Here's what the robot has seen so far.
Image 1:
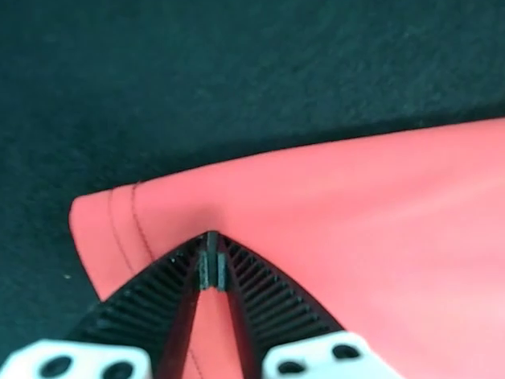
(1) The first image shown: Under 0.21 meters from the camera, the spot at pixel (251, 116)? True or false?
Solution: true
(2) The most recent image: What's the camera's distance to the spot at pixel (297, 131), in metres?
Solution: 0.145 meters
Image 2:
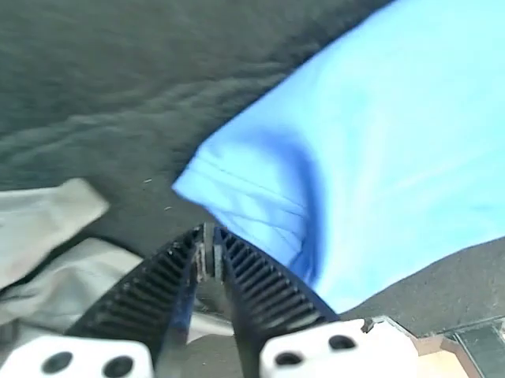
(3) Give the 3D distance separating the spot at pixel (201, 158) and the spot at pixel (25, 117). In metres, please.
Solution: 0.075 meters
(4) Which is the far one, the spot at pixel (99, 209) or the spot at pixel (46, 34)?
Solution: the spot at pixel (99, 209)
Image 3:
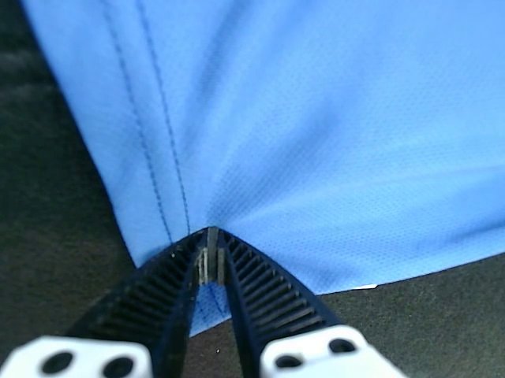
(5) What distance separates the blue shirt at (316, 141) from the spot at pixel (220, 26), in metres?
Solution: 0.048 meters
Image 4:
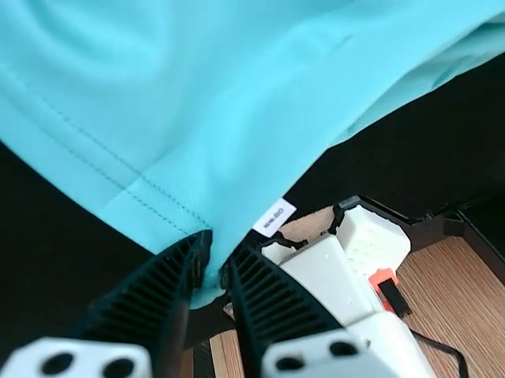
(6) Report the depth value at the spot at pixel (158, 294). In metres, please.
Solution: 0.094 meters
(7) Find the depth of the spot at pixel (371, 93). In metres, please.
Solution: 0.132 meters
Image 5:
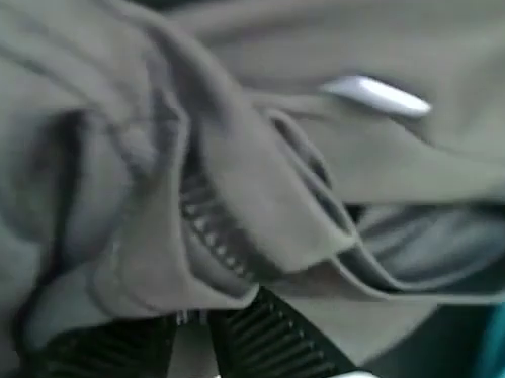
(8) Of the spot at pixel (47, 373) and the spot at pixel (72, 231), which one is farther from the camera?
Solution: the spot at pixel (72, 231)
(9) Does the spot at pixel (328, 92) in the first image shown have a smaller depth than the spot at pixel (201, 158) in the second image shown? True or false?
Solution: true
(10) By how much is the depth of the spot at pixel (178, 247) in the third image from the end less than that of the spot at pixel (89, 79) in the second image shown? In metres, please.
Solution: 0.031 meters
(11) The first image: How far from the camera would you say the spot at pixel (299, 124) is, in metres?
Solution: 0.144 meters
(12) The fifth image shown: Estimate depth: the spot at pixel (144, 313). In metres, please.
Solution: 0.097 meters
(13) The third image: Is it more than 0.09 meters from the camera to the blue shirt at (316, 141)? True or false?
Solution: true
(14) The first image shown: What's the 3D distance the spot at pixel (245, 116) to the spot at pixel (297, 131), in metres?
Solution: 0.022 meters
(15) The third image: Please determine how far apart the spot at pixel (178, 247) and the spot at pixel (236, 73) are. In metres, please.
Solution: 0.056 meters
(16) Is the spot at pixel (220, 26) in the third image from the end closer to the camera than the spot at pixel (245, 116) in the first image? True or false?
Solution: true
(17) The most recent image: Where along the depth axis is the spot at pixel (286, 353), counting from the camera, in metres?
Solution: 0.087 meters
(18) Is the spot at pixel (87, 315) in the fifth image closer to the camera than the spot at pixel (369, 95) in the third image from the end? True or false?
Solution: true
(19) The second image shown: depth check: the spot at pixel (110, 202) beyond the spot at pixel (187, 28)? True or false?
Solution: true
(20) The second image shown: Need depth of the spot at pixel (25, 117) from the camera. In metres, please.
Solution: 0.149 meters
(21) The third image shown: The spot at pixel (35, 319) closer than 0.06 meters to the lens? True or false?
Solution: false
